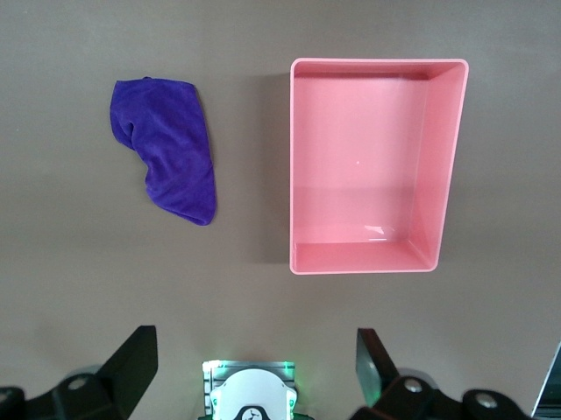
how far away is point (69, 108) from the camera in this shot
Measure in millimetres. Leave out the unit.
546
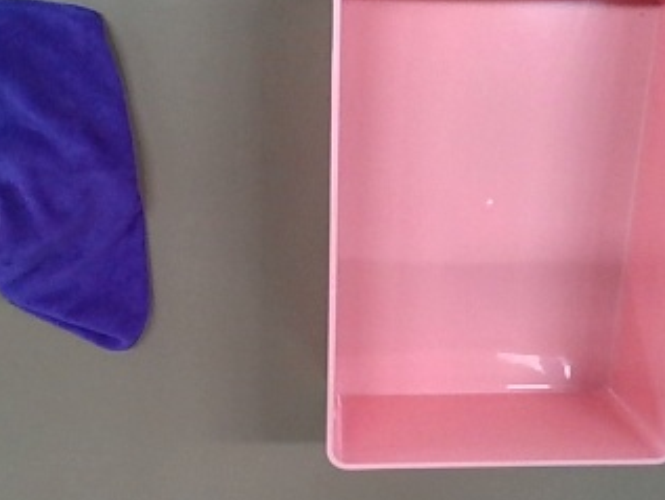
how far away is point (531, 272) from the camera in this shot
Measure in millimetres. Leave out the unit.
614
